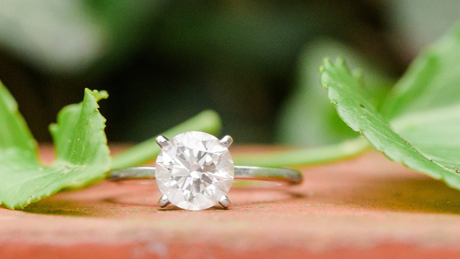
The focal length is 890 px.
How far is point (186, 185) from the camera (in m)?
0.08
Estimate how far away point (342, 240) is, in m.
0.07
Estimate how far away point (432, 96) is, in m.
0.10
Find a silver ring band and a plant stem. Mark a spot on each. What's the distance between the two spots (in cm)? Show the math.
Silver ring band: pixel (237, 174), depth ~ 8.9 cm
Plant stem: pixel (305, 155), depth ~ 9.9 cm
Difference in the image plane ~ 0.8 cm
Depth difference = 9.9 - 8.9 = 1.0 cm
Distance = sqrt(difference in the image plane**2 + depth difference**2) = sqrt(0.8**2 + 1.0**2) = 1.3 cm
